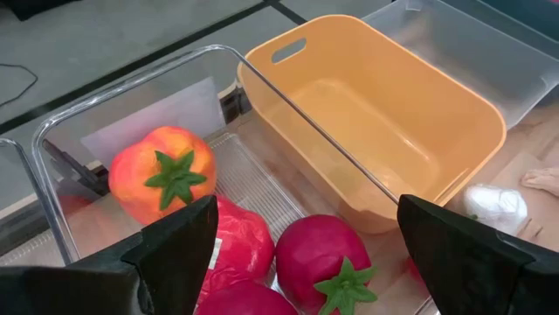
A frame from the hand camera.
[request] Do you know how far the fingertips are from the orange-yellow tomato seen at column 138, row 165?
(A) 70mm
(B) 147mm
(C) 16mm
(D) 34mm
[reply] (B) 147mm
